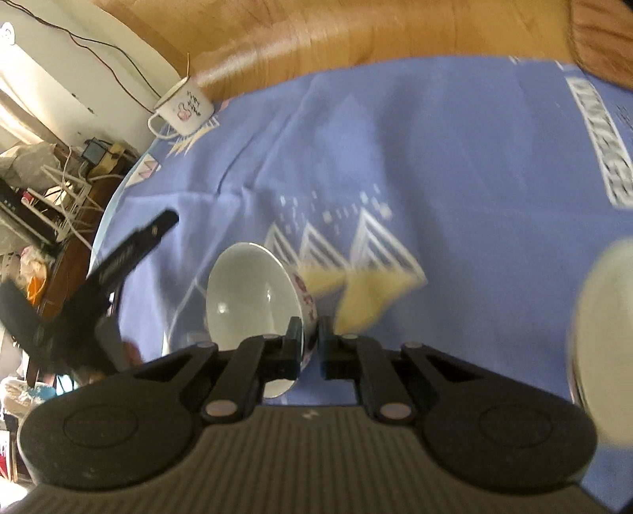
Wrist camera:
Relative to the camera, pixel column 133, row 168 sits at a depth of 49.1 cm.
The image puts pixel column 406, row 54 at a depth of 30.0 cm.
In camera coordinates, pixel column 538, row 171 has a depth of 15.3 cm.
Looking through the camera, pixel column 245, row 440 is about 4.7 cm away.
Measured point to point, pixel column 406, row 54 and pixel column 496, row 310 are 33.1 cm apart.
